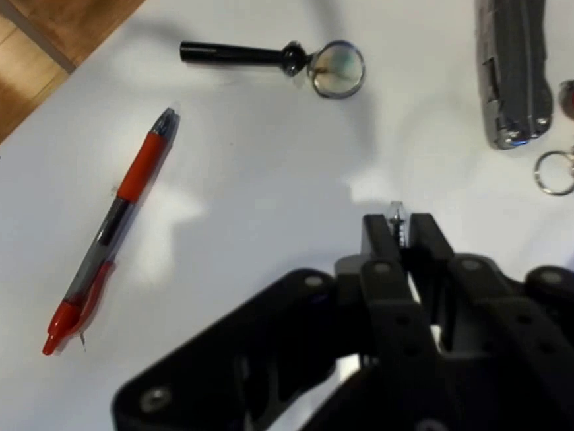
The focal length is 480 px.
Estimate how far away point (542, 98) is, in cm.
26.2
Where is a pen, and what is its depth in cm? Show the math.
Location: (80, 298)
Edges: (52, 353), (175, 113)
Span in pixels = sqrt((175 - 52)^2 + (353 - 113)^2) = 270 px
Actual span: about 14.4 cm
Depth = focal length * actual span / span in pixels = 480 * 14.4 / 270 = 25.6 cm
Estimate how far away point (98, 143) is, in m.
0.272
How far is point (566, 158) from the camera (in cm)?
28.0
